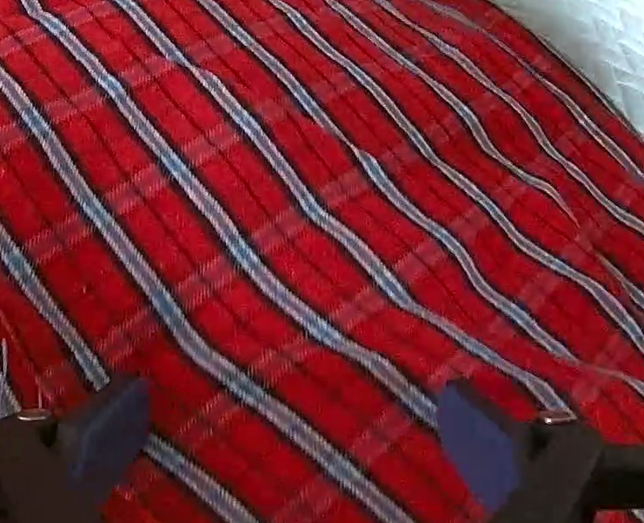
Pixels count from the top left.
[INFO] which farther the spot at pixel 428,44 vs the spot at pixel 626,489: spot at pixel 428,44
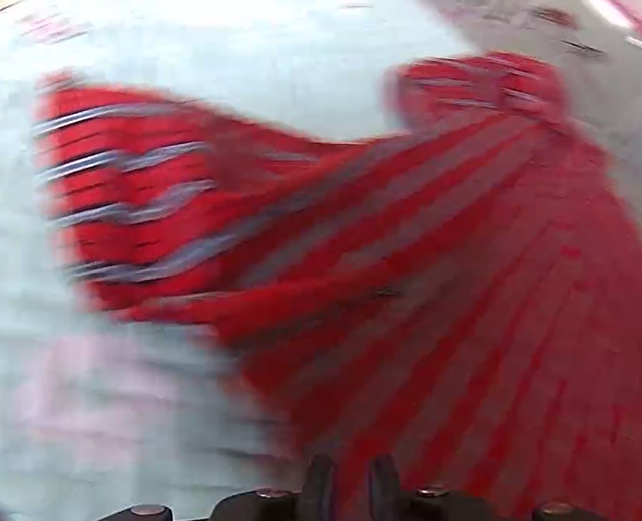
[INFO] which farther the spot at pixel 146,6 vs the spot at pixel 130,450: spot at pixel 146,6
